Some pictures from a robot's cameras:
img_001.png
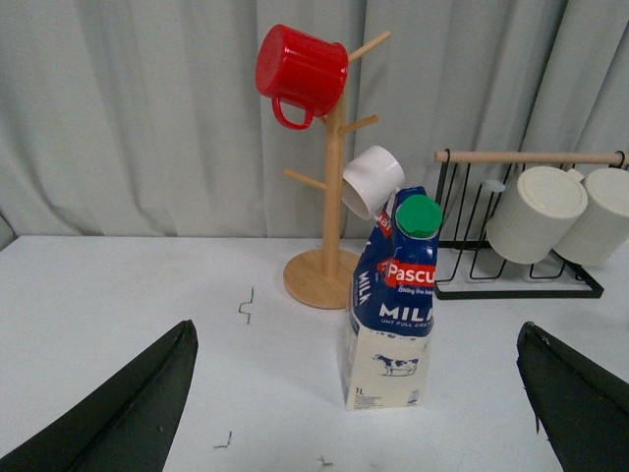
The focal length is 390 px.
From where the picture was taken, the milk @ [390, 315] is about 29.1cm away.
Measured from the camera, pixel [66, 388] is 38.6cm away.
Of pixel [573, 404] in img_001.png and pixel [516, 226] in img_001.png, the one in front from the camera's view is pixel [573, 404] in img_001.png.
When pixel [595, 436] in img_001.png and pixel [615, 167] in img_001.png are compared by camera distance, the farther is pixel [615, 167] in img_001.png.
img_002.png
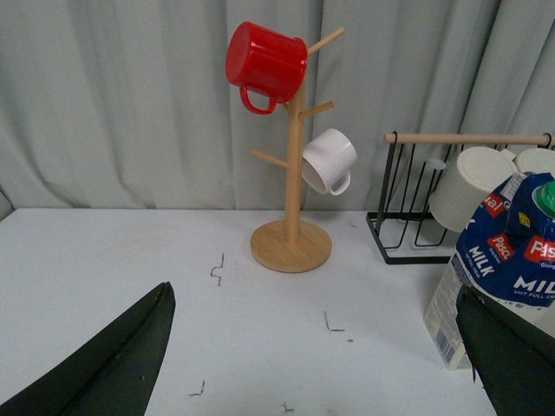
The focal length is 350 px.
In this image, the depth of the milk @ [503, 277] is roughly 28.8cm.
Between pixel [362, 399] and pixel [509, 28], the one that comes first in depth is pixel [362, 399].
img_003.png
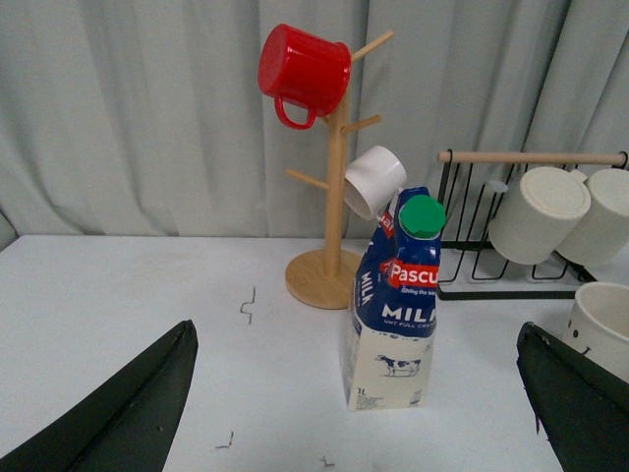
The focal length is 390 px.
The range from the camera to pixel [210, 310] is 48.9cm.
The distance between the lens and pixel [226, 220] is 60.9cm.
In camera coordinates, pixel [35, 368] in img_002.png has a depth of 35.8cm.
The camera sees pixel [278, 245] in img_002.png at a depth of 52.5cm.
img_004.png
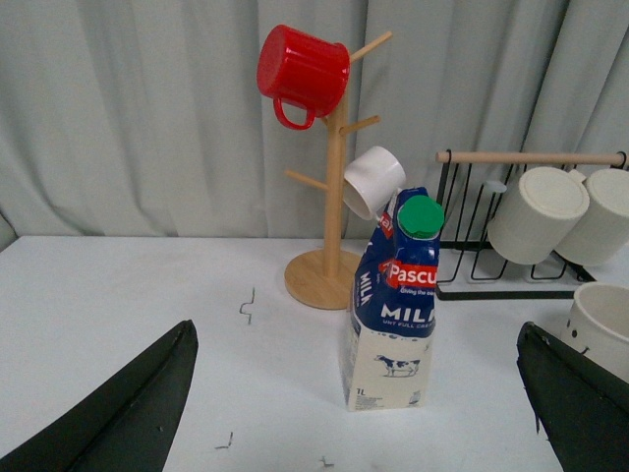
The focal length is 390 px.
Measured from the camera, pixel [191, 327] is 9.8cm away.
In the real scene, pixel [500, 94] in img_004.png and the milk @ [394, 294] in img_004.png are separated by 35.7cm, point to point.
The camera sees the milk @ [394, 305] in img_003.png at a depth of 28.5cm.
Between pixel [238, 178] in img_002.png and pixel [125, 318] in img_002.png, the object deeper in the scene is pixel [238, 178] in img_002.png.
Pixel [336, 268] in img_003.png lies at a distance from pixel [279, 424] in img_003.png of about 22.0cm.
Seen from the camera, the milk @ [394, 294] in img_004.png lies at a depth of 28.0cm.
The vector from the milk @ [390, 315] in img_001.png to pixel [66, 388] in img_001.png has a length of 33.0cm.
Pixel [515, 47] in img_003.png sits 46.1cm from the camera.
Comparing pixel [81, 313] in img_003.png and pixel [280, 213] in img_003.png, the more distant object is pixel [280, 213] in img_003.png.
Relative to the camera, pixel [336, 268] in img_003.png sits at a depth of 52.3cm.
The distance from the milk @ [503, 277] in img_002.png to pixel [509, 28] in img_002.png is 36.3cm.
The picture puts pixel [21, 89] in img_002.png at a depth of 49.4cm.
